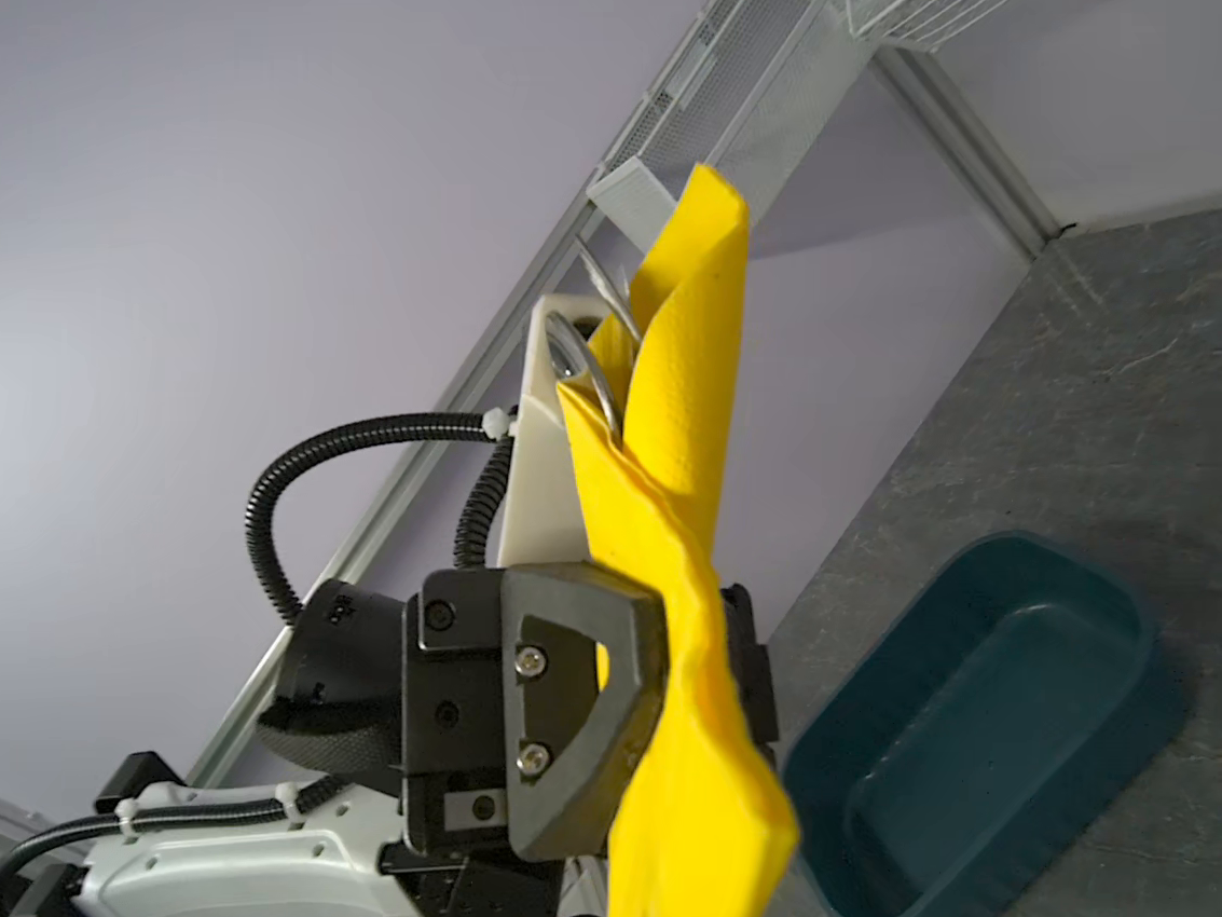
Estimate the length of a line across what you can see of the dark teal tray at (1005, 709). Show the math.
Physical size ≈ 16.3 cm
Edges: (874, 649), (1072, 838)
Size in the image = sqrt((1072 - 874)^2 + (838 - 649)^2) = 274 px
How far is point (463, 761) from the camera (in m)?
0.186
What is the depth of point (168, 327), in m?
0.604
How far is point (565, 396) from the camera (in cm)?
17.4
